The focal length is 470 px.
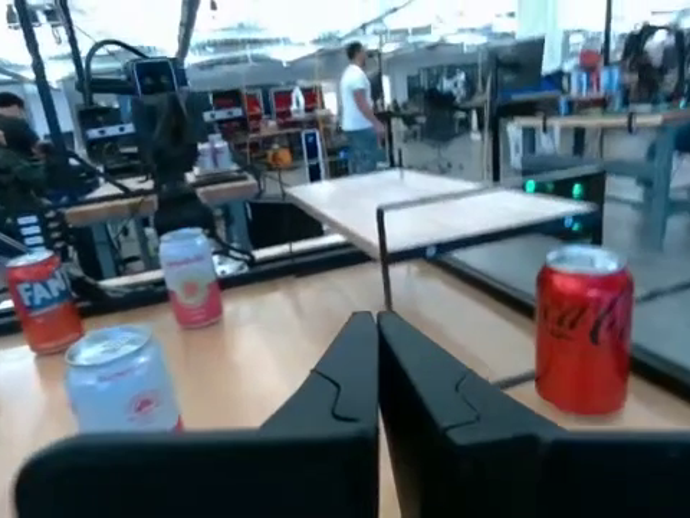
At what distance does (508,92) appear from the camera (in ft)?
11.74

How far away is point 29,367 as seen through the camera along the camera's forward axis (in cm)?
54.8

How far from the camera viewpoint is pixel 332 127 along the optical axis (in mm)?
4648

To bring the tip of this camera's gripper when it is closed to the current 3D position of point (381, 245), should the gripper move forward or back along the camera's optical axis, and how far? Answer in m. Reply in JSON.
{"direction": "forward", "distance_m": 0.232}

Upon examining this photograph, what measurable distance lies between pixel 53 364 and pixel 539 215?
55.8 cm

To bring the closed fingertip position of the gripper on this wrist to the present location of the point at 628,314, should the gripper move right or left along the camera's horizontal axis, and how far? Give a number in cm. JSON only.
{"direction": "right", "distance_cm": 19.2}

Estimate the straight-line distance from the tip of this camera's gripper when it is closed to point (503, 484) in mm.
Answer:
66

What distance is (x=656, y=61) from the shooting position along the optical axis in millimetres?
2955

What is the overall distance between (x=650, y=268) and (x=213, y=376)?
2.99 m

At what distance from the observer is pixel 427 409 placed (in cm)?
6.6

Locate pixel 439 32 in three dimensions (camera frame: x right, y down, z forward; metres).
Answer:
(0.928, -2.242, 4.656)

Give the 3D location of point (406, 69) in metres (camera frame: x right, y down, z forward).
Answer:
(0.608, -1.894, 4.710)

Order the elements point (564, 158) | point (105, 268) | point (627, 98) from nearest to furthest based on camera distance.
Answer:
point (105, 268)
point (627, 98)
point (564, 158)

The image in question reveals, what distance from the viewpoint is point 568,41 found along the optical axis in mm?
3932

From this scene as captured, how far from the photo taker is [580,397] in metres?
0.36

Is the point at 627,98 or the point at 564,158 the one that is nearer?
the point at 627,98

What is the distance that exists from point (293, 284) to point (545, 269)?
0.44 metres

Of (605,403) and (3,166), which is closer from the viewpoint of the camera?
(605,403)

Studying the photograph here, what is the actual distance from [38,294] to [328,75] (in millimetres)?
4531

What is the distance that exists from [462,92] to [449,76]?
20.5cm

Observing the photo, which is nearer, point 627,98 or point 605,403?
point 605,403

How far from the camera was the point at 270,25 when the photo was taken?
443.5cm

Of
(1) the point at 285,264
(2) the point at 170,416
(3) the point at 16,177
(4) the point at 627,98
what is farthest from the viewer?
(4) the point at 627,98

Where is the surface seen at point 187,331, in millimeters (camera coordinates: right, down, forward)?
(-203, 93, 598)

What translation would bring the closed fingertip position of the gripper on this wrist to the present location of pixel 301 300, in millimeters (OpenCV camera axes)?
(-68, 39, 548)

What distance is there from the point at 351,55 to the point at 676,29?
2551 mm

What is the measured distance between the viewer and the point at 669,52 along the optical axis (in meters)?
2.96
